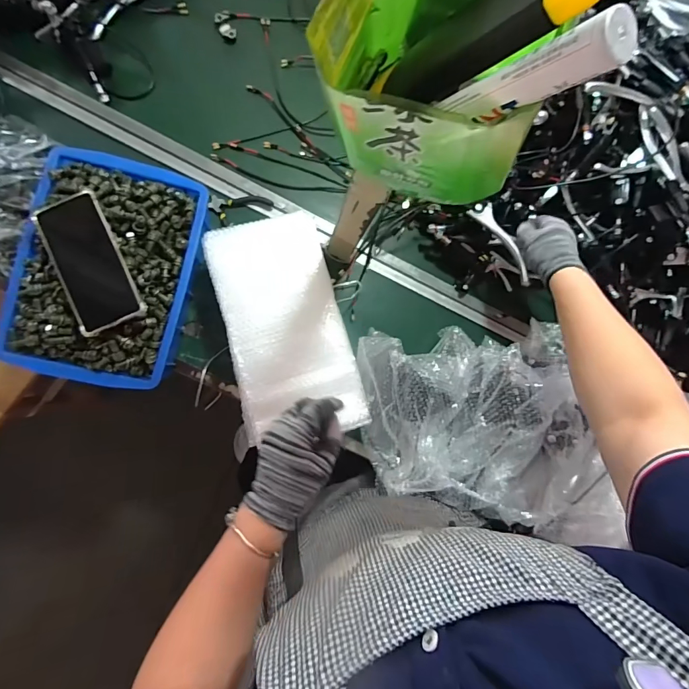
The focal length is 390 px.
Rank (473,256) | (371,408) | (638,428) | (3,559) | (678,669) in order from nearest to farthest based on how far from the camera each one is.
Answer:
(678,669)
(638,428)
(371,408)
(473,256)
(3,559)

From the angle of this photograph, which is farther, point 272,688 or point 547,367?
point 547,367

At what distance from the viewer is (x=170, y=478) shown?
163.9cm

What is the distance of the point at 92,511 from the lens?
153.6 cm

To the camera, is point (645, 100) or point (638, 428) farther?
point (645, 100)

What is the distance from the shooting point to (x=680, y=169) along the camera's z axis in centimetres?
58.6

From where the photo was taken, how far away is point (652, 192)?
1.974ft

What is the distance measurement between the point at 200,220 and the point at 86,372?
0.252 meters

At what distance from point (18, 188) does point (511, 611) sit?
748 mm

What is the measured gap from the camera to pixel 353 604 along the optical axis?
0.902 feet

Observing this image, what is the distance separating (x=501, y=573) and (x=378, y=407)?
0.326m

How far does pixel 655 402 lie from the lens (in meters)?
0.389

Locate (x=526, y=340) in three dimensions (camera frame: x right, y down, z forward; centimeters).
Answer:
(30.6, -0.7, 65.9)

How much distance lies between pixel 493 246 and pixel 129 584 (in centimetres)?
198.0

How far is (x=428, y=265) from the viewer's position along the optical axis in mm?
688

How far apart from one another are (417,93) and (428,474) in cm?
50.8

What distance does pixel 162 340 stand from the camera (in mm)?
527

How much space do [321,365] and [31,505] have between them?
153.7 centimetres

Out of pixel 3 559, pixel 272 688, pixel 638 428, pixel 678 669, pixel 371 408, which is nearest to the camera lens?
pixel 678 669

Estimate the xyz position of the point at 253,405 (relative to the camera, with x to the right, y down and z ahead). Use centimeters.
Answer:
(-11.9, 7.9, 51.2)

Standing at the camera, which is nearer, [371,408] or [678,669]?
[678,669]

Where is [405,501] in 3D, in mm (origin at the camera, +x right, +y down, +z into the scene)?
(85, 221, 550)

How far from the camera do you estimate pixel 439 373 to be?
58.2 cm
